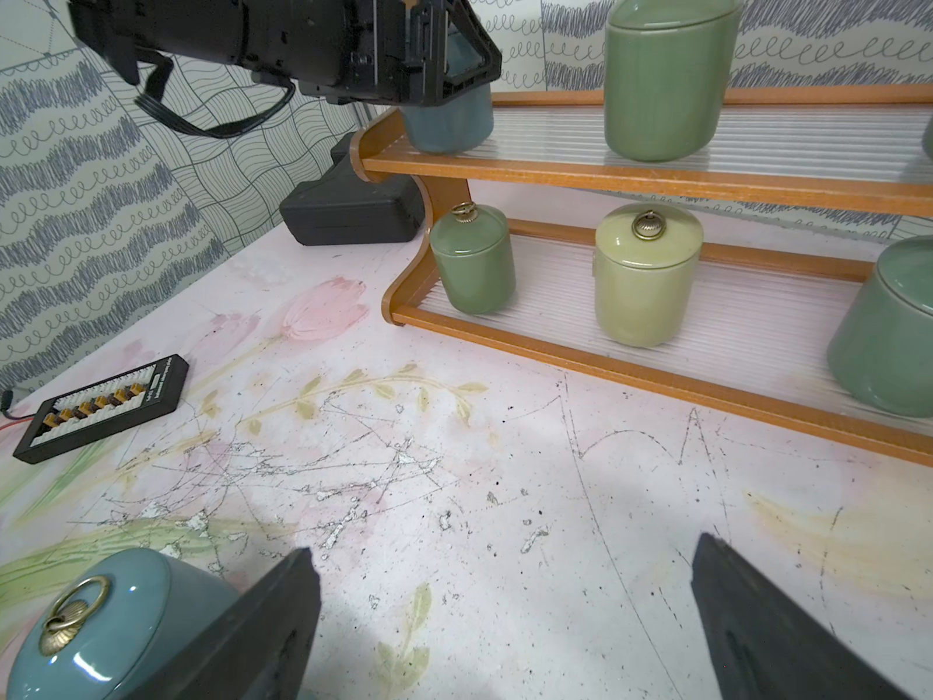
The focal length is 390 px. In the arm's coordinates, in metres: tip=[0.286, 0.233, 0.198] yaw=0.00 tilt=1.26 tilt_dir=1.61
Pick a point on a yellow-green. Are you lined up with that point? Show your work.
Yellow-green: at (646, 277)
Going straight down, the gripper lands at: (549, 685)
Offset right in the picture ~ 0.093 m
Offset up in the picture ~ 0.205 m
Picture right, in the arm's axes = (cos(yaw), sin(yaw)) = (cos(0.00), sin(0.00)) = (1.000, 0.000)
Picture up, in the arm's axes = (-sin(yaw), cos(yaw)) = (0.000, 1.000)
Move = offset right * picture right + offset up * picture up = 0.093 * (1.000, 0.000) + 0.205 * (0.000, 1.000) = (0.093, 0.205) m
Goal = tip + move = (0.286, 0.233) + (0.093, 0.205) = (0.379, 0.438) m
Length of the move = sqrt(0.093**2 + 0.205**2) = 0.225 m
Lined up (within 0.02 m)? 0.225 >= 0.02, so no
